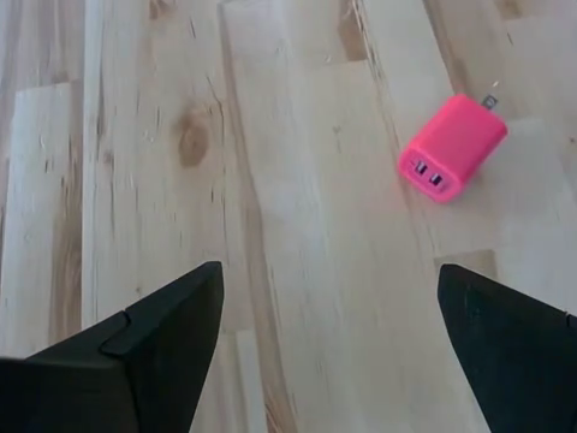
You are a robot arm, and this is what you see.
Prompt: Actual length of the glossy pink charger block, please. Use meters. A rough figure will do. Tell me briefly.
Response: 0.05 m.

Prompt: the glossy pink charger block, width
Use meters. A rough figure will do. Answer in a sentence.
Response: My estimate is 0.03 m.

